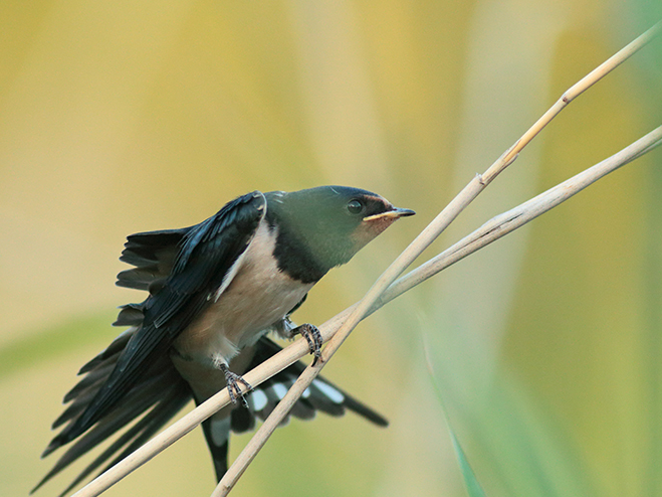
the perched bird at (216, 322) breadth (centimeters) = 8.7
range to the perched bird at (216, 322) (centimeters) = 24.9
